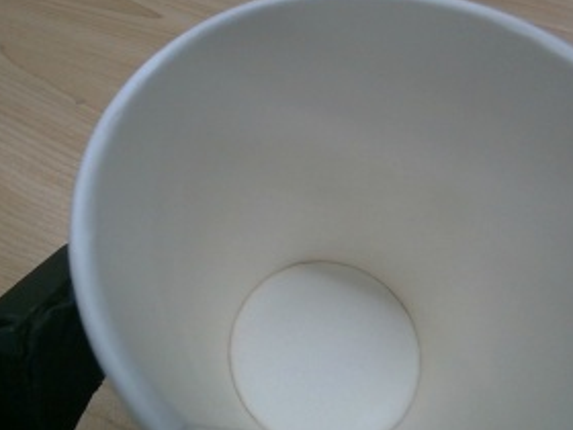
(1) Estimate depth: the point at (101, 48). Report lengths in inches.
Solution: ~8.0 in
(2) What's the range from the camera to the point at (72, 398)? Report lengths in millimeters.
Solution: ~64 mm
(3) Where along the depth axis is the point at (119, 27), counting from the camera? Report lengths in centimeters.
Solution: ~21.1 cm
